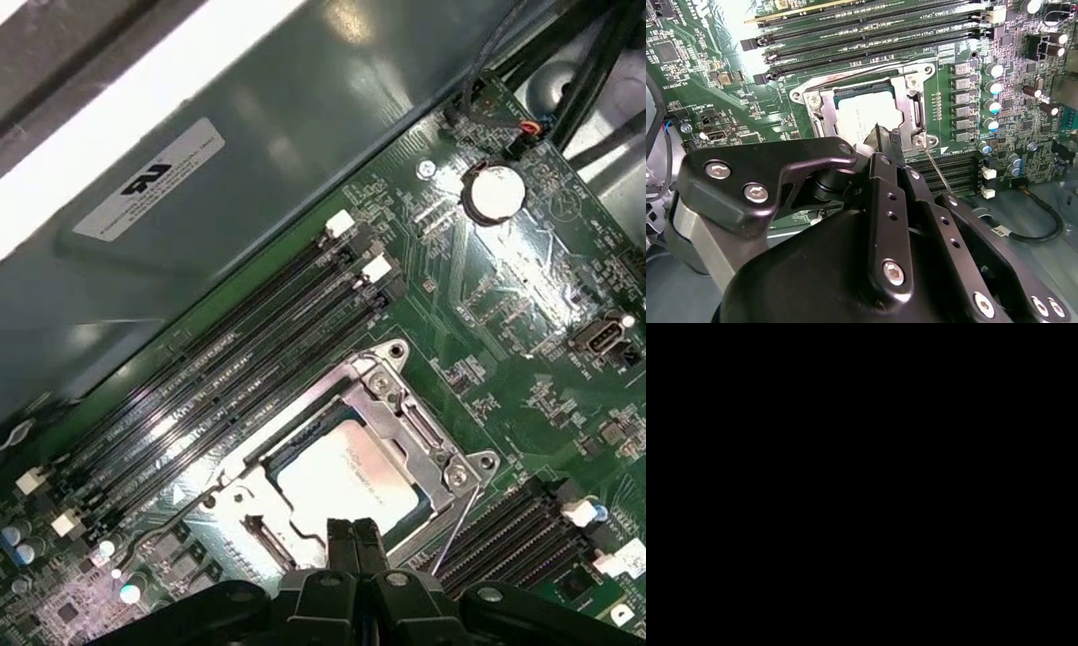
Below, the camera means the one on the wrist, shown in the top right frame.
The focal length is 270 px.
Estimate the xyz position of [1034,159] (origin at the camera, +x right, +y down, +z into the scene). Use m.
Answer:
(0.146, -0.001, 0.224)

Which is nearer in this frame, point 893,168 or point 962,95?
point 893,168

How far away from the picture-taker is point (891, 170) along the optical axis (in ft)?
0.376

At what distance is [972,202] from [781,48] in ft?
0.646

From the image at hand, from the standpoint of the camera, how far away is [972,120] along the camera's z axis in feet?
0.666

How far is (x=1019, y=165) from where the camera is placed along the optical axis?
0.219m

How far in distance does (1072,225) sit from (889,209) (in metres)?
0.182

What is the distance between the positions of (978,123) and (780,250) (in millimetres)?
186

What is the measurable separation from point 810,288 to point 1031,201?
0.742 feet

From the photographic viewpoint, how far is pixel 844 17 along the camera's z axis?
16.4cm

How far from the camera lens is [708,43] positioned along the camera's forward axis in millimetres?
171

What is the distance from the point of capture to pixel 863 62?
0.589 feet

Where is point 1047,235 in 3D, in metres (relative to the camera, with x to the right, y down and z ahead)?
(0.134, 0.055, 0.190)

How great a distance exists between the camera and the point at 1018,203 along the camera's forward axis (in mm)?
225

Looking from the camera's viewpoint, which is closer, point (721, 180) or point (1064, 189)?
point (721, 180)

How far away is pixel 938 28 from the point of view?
0.561ft

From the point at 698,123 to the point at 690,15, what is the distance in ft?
0.238

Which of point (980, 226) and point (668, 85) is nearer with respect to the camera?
point (980, 226)

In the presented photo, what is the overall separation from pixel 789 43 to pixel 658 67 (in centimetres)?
9.1

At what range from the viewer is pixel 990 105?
0.191m

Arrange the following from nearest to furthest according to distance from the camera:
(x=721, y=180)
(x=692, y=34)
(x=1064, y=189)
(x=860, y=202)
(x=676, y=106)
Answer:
(x=721, y=180), (x=860, y=202), (x=692, y=34), (x=676, y=106), (x=1064, y=189)

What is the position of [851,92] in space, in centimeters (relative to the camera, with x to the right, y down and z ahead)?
(-0.7, -4.7, 18.6)

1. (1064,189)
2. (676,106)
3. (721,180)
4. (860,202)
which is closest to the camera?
(721,180)
